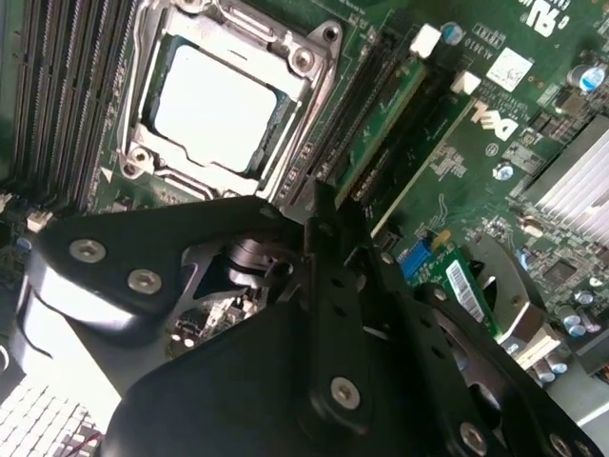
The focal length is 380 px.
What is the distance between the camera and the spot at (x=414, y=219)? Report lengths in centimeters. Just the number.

18.0

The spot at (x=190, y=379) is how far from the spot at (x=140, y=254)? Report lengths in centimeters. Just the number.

3.0

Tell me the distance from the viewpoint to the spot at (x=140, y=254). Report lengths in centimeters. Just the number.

8.0

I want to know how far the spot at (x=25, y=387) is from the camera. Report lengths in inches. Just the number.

7.6

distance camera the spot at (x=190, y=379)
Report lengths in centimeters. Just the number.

6.3

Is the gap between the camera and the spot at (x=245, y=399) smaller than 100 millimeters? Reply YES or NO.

YES.

